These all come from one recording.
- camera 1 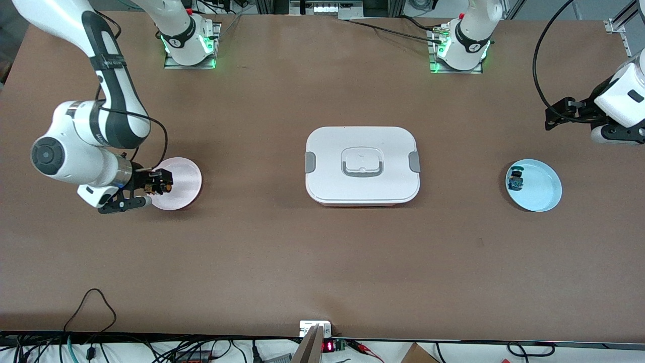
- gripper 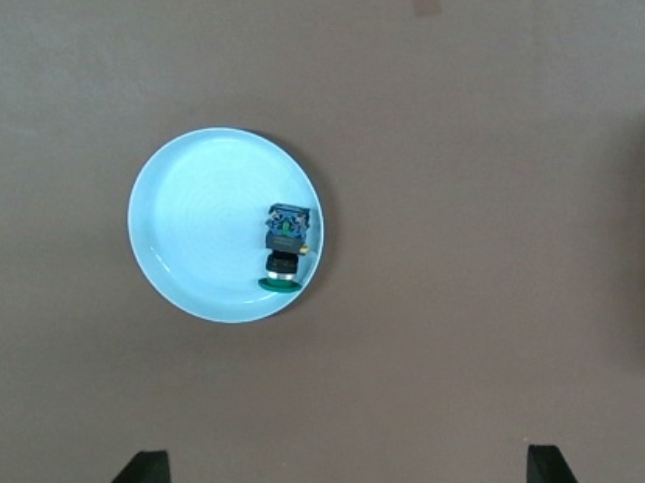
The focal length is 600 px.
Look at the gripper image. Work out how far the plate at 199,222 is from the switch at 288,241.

9.6 centimeters

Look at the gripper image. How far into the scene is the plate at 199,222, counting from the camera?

58.9 centimeters

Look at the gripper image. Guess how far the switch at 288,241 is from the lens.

54.9 centimeters

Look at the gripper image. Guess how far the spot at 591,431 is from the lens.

56.9 centimeters

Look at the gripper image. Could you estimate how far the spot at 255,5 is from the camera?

54.0 centimeters

